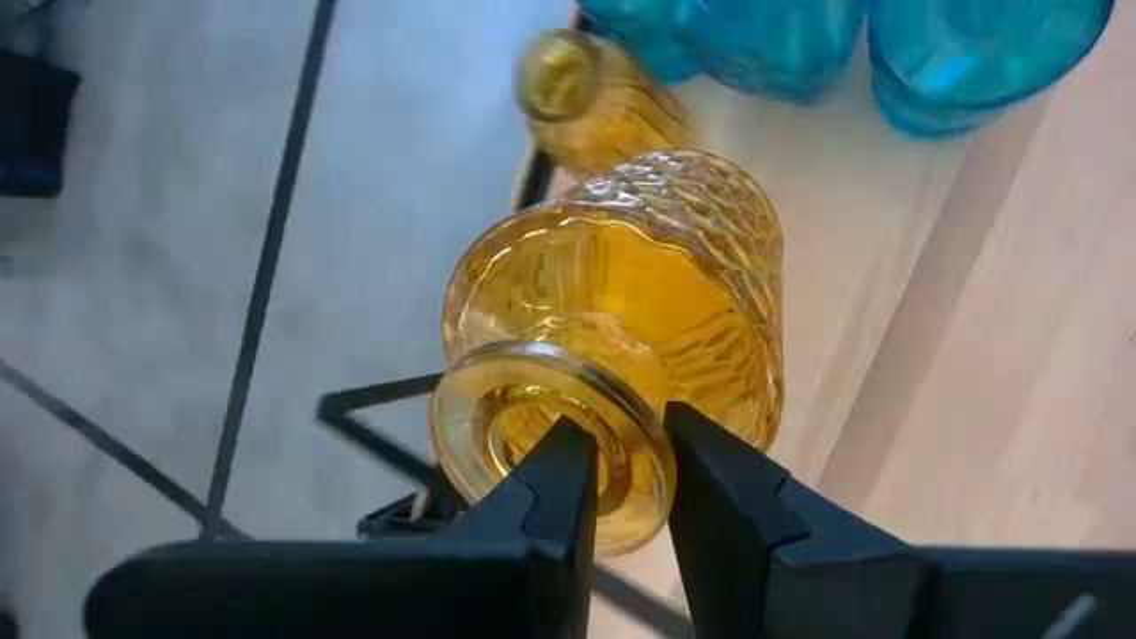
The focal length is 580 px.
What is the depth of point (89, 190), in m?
1.98
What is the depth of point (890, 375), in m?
0.32
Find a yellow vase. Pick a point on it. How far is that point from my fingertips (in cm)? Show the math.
Where the fingertips would meet: pixel (626, 426), depth ≈ 11.0 cm
Yellow vase: pixel (613, 311), depth ≈ 11.0 cm
Ahead = object depth − fingertip depth = 11.0 − 11.0 = 0.0 cm
Right of the fingertips ≈ -0.2 cm
Down from the fingertips ≈ -2.2 cm
Total distance = √(ahead² + right² + down²) = √(0.0² + (-0.2)² + (-2.2)²) = 2.2 cm
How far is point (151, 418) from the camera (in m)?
1.88
